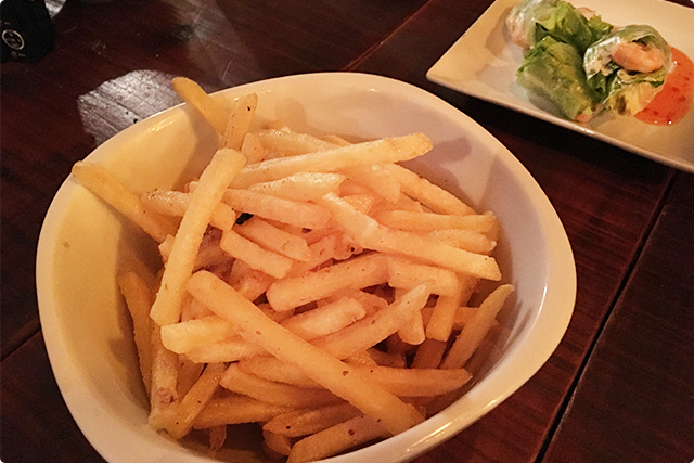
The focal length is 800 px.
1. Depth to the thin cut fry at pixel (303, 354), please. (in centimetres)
27 cm
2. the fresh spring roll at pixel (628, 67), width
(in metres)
0.04 m
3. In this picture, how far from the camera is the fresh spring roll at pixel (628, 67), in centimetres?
42 cm
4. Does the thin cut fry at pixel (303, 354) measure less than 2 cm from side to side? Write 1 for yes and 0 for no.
1
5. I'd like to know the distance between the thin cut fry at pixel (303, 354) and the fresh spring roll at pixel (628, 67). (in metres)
0.25 m
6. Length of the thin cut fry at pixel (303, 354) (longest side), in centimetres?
9 cm
